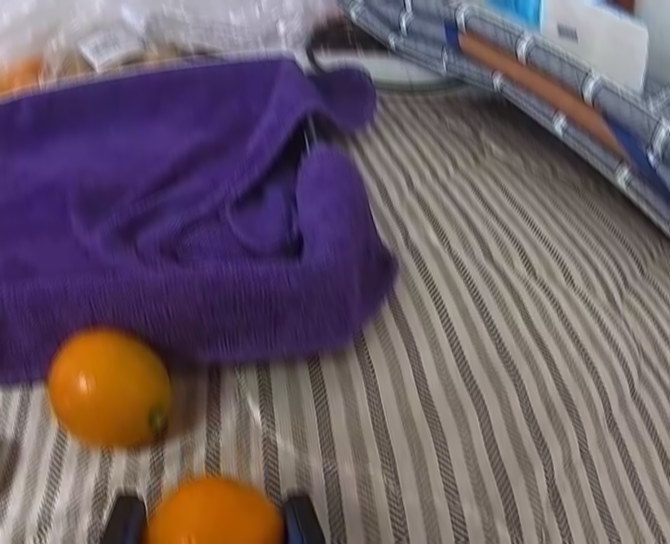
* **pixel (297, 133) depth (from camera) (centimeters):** 22
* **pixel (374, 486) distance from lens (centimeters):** 13
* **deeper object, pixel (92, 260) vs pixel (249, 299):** pixel (92, 260)
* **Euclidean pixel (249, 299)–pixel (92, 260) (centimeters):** 9
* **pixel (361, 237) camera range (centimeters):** 16
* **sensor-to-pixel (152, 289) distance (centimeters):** 13
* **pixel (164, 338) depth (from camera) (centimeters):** 14
